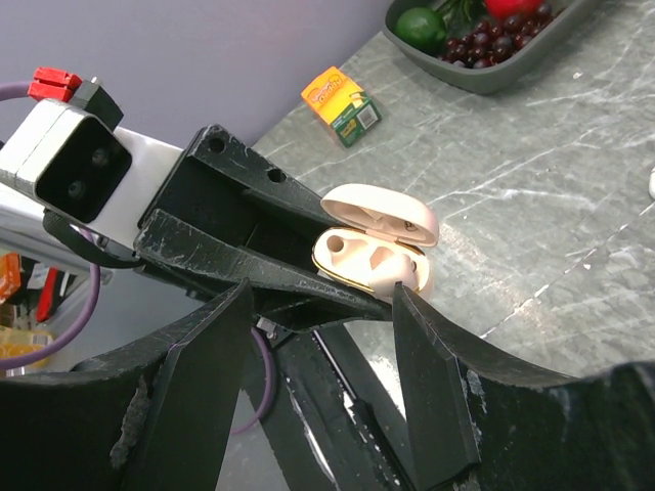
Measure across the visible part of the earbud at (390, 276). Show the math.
Real size: about 1.9 cm
Endpoints: (369, 283), (415, 269)
Apparent size = sqrt((415 - 369)^2 + (283 - 269)^2) = 48 px
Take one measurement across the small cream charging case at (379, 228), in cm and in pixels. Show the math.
Real size: about 4.3 cm
Endpoints: (368, 292), (386, 189)
Apparent size = sqrt((386 - 368)^2 + (292 - 189)^2) = 105 px
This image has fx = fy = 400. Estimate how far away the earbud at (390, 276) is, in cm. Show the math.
Distance from the camera = focal length * real size / apparent size = 400 * 1.9 / 48 = 15.8 cm
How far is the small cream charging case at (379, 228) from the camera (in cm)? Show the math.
Distance from the camera = focal length * real size / apparent size = 400 * 4.3 / 105 = 16.4 cm
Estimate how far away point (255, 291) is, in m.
0.209
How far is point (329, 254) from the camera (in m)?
0.178
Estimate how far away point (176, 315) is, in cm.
65.1
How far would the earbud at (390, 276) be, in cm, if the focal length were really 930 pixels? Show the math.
Distance from the camera = focal length * real size / apparent size = 930 * 1.9 / 48 = 36.8 cm
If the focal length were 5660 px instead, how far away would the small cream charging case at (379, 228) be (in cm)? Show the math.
Distance from the camera = focal length * real size / apparent size = 5660 * 4.3 / 105 = 231.8 cm
